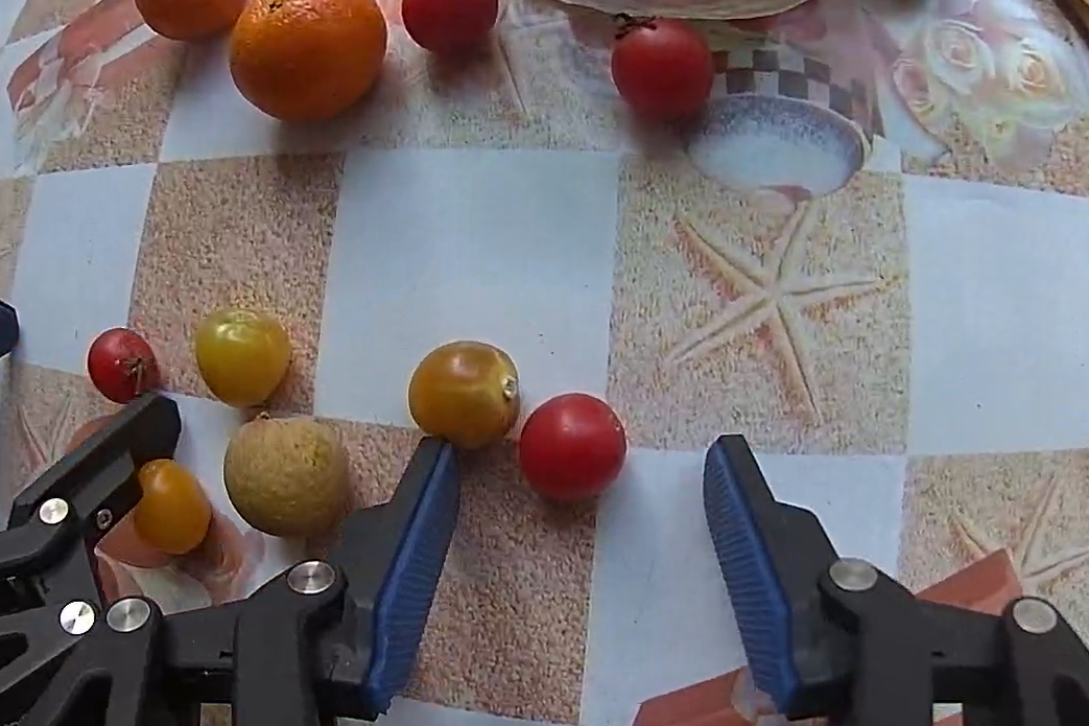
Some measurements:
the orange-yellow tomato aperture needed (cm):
2.2
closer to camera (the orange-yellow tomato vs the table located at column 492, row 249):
orange-yellow tomato
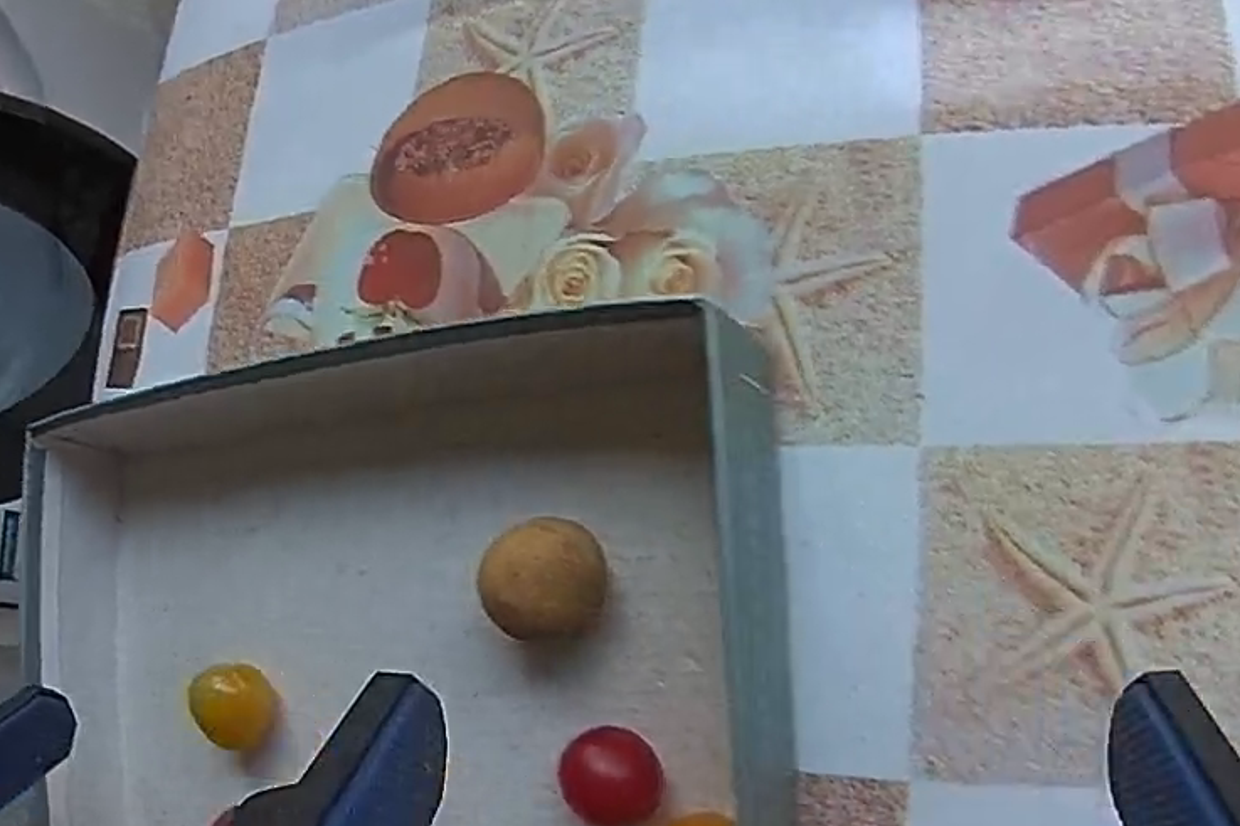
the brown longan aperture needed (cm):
2.6
